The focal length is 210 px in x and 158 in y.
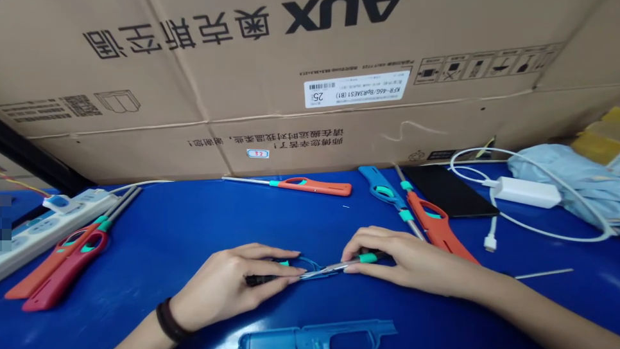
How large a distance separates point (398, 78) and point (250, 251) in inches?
14.13

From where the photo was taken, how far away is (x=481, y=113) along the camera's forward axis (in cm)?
38.1

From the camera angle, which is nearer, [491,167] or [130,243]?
[130,243]

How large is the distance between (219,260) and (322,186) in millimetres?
236

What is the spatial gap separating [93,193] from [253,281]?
16.34 inches

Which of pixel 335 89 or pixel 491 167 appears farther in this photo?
pixel 491 167

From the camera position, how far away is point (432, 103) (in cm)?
35.2

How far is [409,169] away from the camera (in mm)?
494

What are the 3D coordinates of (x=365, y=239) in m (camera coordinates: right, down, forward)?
(0.063, 0.099, 0.246)

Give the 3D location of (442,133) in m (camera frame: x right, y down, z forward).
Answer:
(0.231, -0.095, 0.403)

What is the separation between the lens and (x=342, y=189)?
1.251ft

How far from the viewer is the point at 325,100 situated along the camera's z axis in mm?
323

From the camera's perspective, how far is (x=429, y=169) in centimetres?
49.5

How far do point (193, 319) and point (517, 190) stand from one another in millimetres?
481

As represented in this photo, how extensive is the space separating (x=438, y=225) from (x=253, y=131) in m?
0.342

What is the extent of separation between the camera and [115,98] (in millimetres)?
288

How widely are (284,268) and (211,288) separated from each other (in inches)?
3.02

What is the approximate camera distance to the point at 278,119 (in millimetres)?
342

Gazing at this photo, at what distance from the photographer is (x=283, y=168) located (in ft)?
1.485

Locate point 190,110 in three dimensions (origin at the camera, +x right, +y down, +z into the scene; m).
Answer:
(-0.197, -0.139, 0.318)

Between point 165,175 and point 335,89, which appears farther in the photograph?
point 165,175
